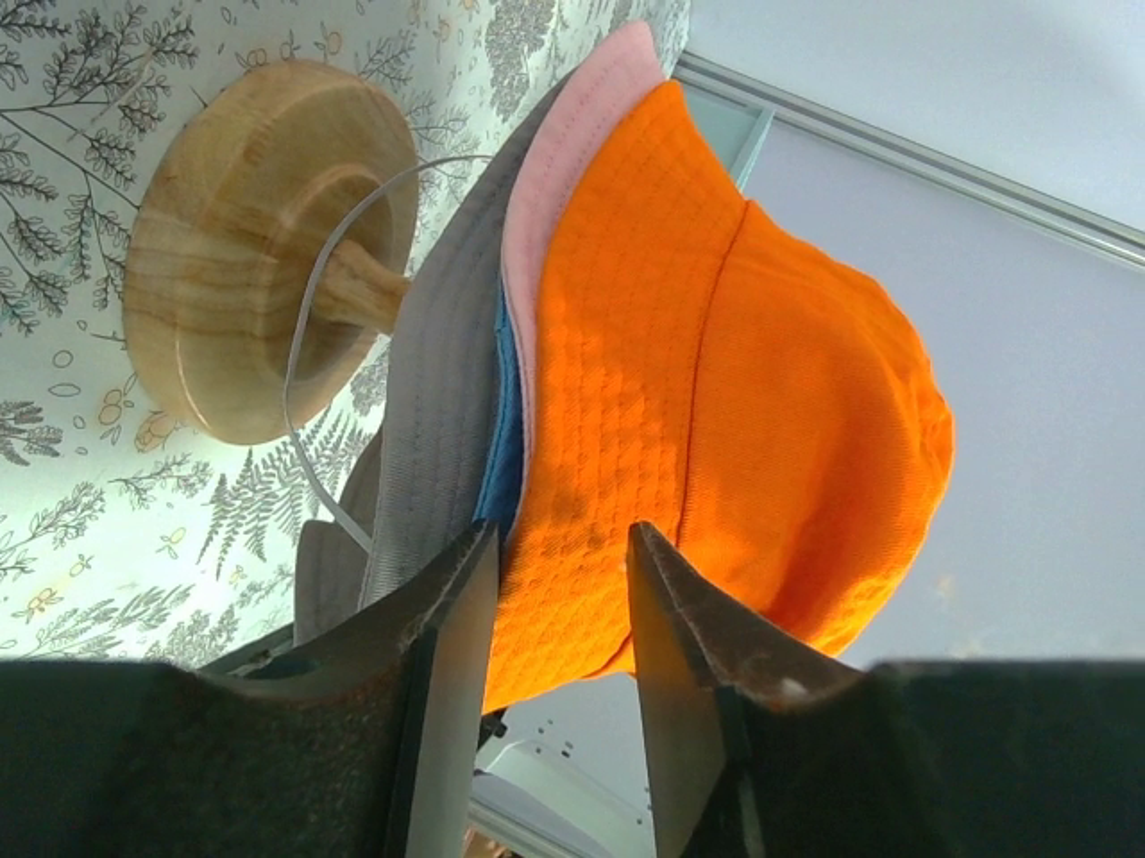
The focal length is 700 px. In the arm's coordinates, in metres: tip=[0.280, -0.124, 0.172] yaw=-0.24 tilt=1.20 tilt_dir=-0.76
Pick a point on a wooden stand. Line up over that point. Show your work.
Wooden stand: pixel (256, 183)
Where the gripper would land: left of the picture
Error right in the picture ~ 0.063 m
Error up in the picture ~ -0.051 m
Picture right, in the arm's axes = (cos(yaw), sin(yaw)) = (cos(-0.24), sin(-0.24)) = (0.971, -0.238)
Picture up, in the arm's axes = (-sin(yaw), cos(yaw)) = (0.238, 0.971)
Move = error right * picture right + error up * picture up = 0.063 * (0.971, -0.238) + (-0.051) * (0.238, 0.971) = (0.049, -0.065) m
New position = tip + move = (0.280, -0.124) + (0.049, -0.065) = (0.329, -0.189) m
Length of the move = sqrt(0.049**2 + (-0.065)**2) = 0.081 m
Lined up to begin with (within 0.02 m)? 0.081 >= 0.02, so no
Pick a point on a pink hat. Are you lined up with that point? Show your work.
Pink hat: pixel (621, 70)
Where the gripper would land: left of the picture
Error right in the picture ~ 0.119 m
Error up in the picture ~ -0.011 m
Picture right, in the arm's axes = (cos(yaw), sin(yaw)) = (cos(-0.24), sin(-0.24)) = (0.971, -0.238)
Picture up, in the arm's axes = (-sin(yaw), cos(yaw)) = (0.238, 0.971)
Move = error right * picture right + error up * picture up = 0.119 * (0.971, -0.238) + (-0.011) * (0.238, 0.971) = (0.113, -0.039) m
New position = tip + move = (0.280, -0.124) + (0.113, -0.039) = (0.393, -0.163) m
Length of the move = sqrt(0.113**2 + (-0.039)**2) = 0.120 m
Lined up (within 0.02 m)? 0.120 >= 0.02, so no
